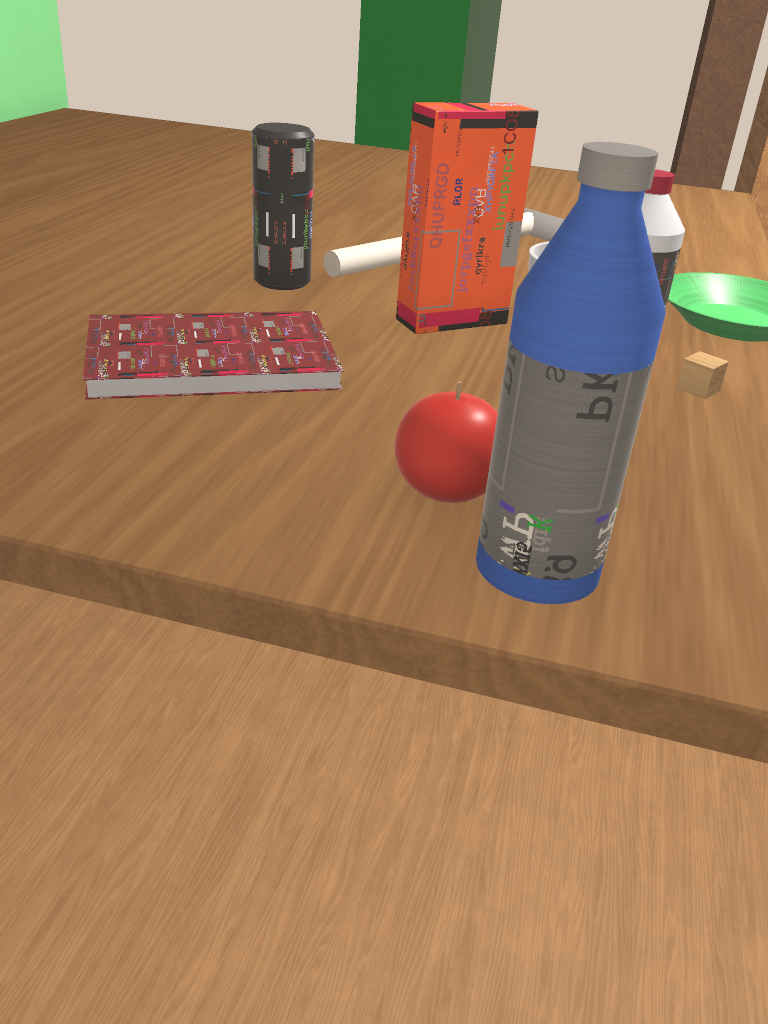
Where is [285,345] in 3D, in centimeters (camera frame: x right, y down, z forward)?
(-7.3, -12.4, 65.7)

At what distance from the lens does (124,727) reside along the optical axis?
49.14 inches

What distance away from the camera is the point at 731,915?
3.490 ft

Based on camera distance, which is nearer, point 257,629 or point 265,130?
point 257,629

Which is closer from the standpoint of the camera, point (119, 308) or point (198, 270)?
point (119, 308)

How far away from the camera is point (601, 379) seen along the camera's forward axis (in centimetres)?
37.4

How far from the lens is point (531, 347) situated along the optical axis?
38.0cm

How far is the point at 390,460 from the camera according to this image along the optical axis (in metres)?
0.551

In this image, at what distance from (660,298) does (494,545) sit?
0.456 feet

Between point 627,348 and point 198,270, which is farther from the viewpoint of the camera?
point 198,270

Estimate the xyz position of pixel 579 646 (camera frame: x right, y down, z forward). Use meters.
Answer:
(0.091, 0.063, 0.413)

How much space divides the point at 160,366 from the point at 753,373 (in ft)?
1.520

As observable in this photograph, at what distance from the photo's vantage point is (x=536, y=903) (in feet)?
3.476

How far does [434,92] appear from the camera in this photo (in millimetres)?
2532

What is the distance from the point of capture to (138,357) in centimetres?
62.0

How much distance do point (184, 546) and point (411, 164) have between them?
38.8 centimetres

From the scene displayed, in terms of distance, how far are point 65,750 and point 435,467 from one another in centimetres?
93.0

